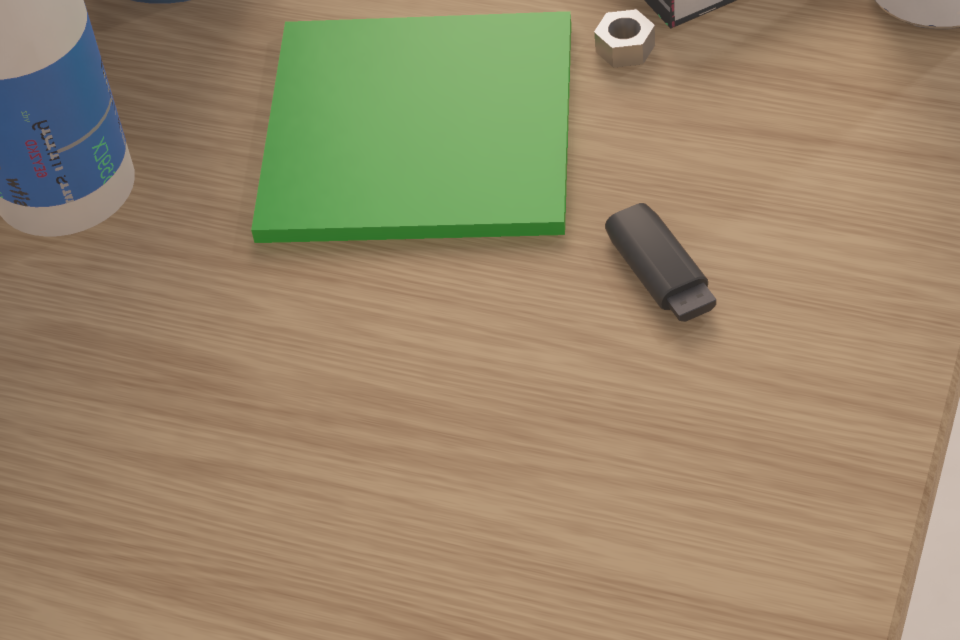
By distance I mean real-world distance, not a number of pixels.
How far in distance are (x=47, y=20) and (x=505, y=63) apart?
175mm

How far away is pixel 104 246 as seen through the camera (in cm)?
74.3

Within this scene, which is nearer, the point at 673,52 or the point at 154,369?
the point at 154,369

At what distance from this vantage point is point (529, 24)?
789mm

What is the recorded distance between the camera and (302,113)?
768 millimetres

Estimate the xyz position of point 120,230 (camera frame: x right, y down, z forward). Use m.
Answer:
(-0.127, -0.032, 0.747)

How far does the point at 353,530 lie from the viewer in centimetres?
65.3

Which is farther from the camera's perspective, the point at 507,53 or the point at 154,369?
the point at 507,53

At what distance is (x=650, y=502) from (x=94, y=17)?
0.319 metres

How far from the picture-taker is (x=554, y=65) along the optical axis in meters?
0.773

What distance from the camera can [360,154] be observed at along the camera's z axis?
2.467ft

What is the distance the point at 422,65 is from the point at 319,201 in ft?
0.246

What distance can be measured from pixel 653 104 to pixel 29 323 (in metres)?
0.234

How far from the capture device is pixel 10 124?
707 mm

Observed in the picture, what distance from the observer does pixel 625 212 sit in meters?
0.717

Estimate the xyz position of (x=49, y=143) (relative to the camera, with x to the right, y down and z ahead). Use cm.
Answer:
(-14.5, -6.0, 71.6)

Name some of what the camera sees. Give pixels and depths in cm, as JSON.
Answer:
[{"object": "plug", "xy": [660, 262], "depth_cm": 70.0}]

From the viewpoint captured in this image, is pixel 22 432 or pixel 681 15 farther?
pixel 681 15
